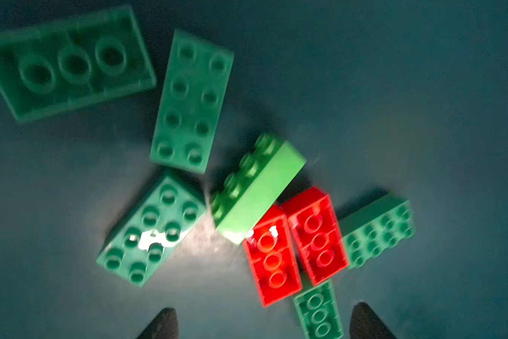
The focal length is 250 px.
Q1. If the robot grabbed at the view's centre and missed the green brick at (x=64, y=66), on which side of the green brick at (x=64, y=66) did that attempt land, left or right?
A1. Right

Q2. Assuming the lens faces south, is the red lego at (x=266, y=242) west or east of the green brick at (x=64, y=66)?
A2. West

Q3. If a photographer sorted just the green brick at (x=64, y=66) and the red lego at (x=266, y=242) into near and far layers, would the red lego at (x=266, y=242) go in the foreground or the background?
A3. The background

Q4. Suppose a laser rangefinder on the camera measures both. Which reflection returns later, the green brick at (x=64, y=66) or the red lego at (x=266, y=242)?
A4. The red lego

